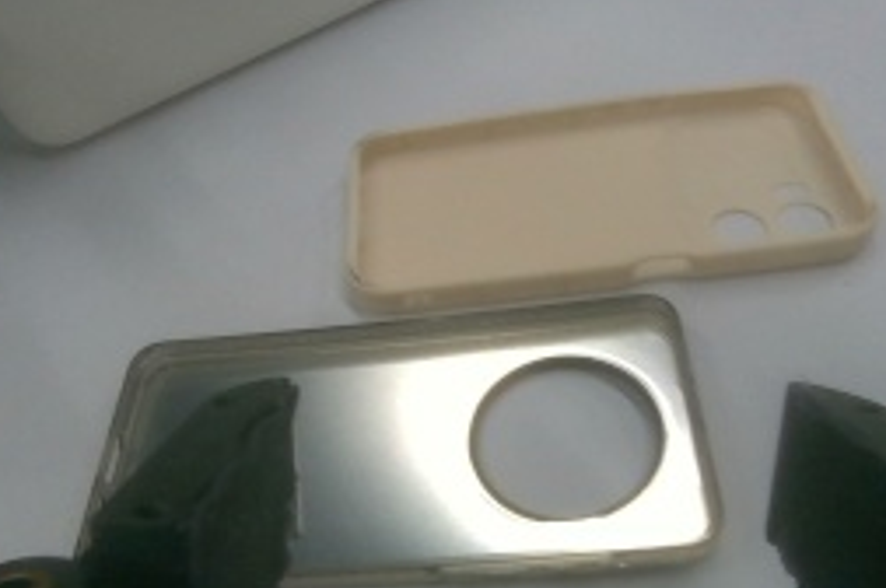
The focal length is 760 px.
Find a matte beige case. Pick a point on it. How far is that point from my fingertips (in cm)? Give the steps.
Where the fingertips would meet: at (524, 418), depth ≈ 11.2 cm
Matte beige case: at (604, 194), depth ≈ 26.3 cm
Ahead = object depth − fingertip depth = 26.3 − 11.2 = 15.1 cm
Right of the fingertips ≈ 3.9 cm
Down from the fingertips ≈ -6.9 cm
Distance = √(ahead² + right² + down²) = √(15.1² + 3.9² + (-6.9)²) = 17.1 cm
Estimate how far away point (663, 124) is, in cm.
28.0
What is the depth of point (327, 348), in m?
0.238
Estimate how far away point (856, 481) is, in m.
0.083
